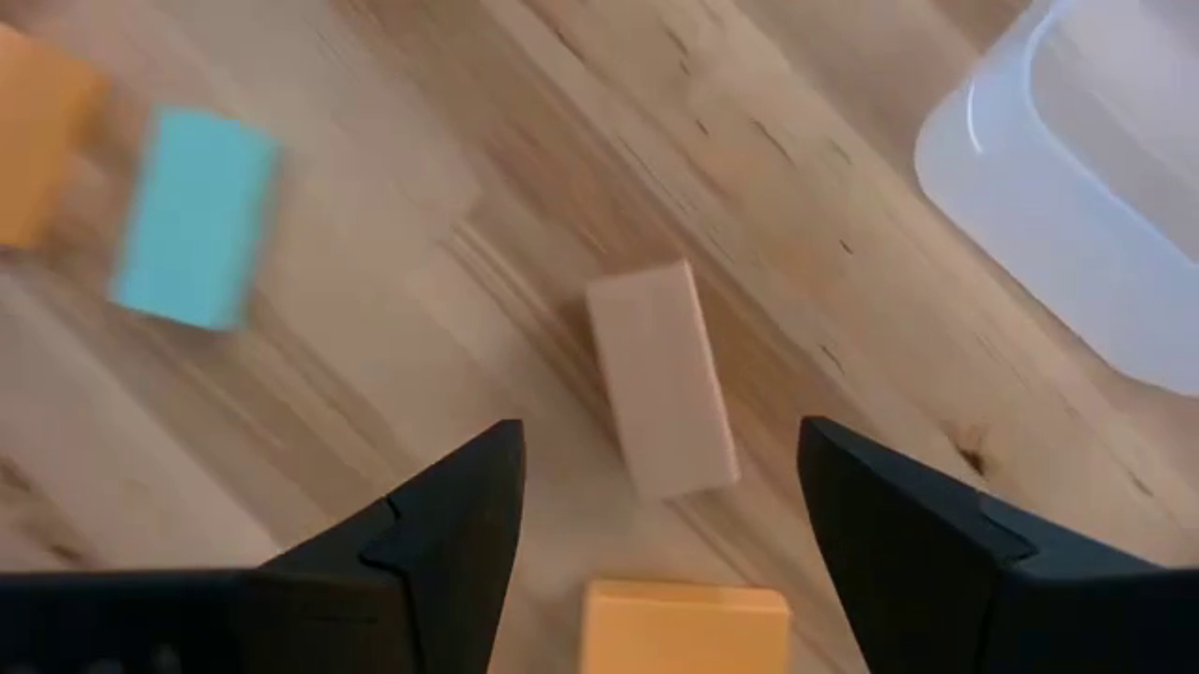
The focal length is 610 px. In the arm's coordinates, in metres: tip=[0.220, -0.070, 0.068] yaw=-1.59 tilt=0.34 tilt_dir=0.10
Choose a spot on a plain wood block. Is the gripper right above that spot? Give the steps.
Plain wood block: at (660, 380)
Where the gripper would land: (658, 399)
Gap right in the image ≈ 0.001 m
Gap up in the image ≈ 0.005 m
Image right, in the arm's axes = (cos(yaw), sin(yaw)) = (cos(-1.59), sin(-1.59)) = (-0.019, -1.000)
Image up, in the arm's axes = (-sin(yaw), cos(yaw)) = (1.000, -0.019)
Move = gap right × image right + gap up × image up = 0.001 × (-0.019, -1.000) + 0.005 × (1.000, -0.019) = (0.005, -0.001) m
Goal = tip + move = (0.220, -0.070) + (0.005, -0.001) = (0.225, -0.071) m
Distance to move = √(0.005² + (-0.001)²) = 0.005 m
Lined up (within 0.02 m)? 0.005 < 0.02, so yes
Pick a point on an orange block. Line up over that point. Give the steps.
Orange block: at (688, 630)
Where the gripper would land: (658, 399)
Gap right in the image ≈ 0.009 m
Gap up in the image ≈ -0.073 m
Image right, in the arm's axes = (cos(yaw), sin(yaw)) = (cos(-1.59), sin(-1.59)) = (-0.019, -1.000)
Image up, in the arm's axes = (-sin(yaw), cos(yaw)) = (1.000, -0.019)
Move = gap right × image right + gap up × image up = 0.009 × (-0.019, -1.000) + (-0.073) × (1.000, -0.019) = (-0.073, -0.008) m
Goal = tip + move = (0.220, -0.070) + (-0.073, -0.008) = (0.147, -0.078) m
Distance to move = √((-0.073)² + (-0.008)²) = 0.073 m
Already lined up (within 0.02 m)? 0.073 ≥ 0.02, so no
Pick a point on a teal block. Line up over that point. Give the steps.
Teal block: at (193, 218)
Where the gripper would land: (658, 399)
Gap right in the image ≈ -0.138 m
Gap up in the image ≈ 0.052 m
Image right, in the arm's axes = (cos(yaw), sin(yaw)) = (cos(-1.59), sin(-1.59)) = (-0.019, -1.000)
Image up, in the arm's axes = (-sin(yaw), cos(yaw)) = (1.000, -0.019)
Move = gap right × image right + gap up × image up = -0.138 × (-0.019, -1.000) + 0.052 × (1.000, -0.019) = (0.055, 0.137) m
Goal = tip + move = (0.220, -0.070) + (0.055, 0.137) = (0.275, 0.067) m
Distance to move = √(0.055² + 0.137²) = 0.148 m
Already lined up (within 0.02 m)? 0.148 ≥ 0.02, so no
